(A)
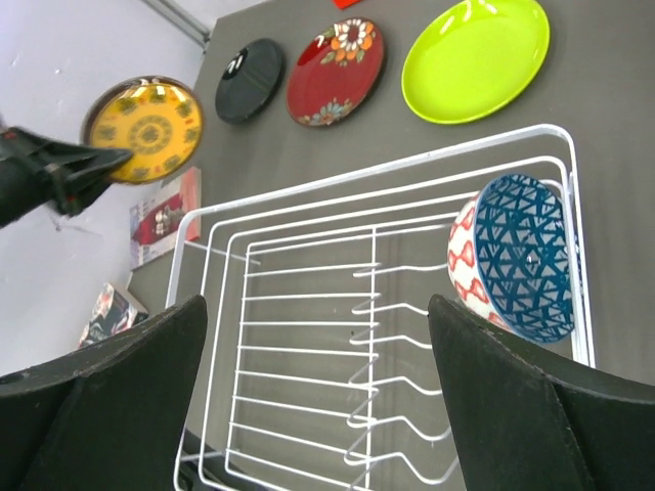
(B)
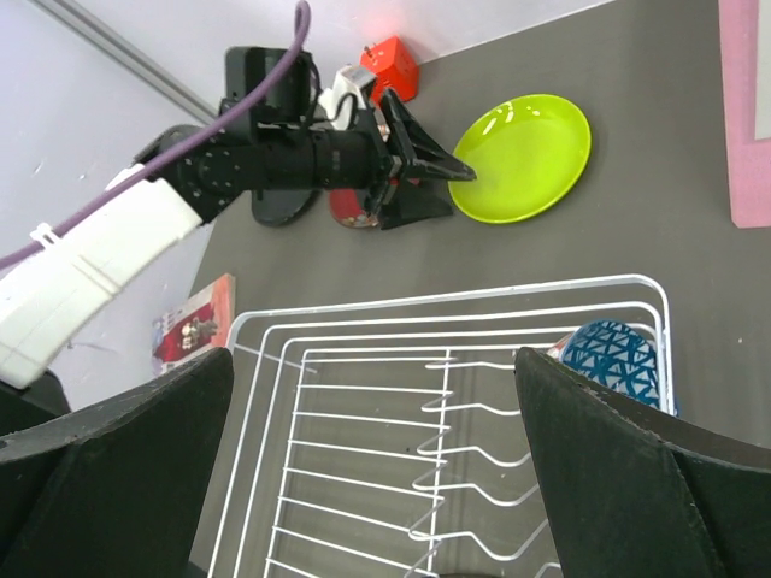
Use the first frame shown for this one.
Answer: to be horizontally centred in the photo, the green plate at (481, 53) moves left.
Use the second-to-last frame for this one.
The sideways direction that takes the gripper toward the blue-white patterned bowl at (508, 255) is right.
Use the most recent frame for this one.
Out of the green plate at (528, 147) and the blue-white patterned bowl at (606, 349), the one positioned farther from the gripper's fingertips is the green plate.
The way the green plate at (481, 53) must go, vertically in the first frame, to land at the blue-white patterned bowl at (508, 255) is down.
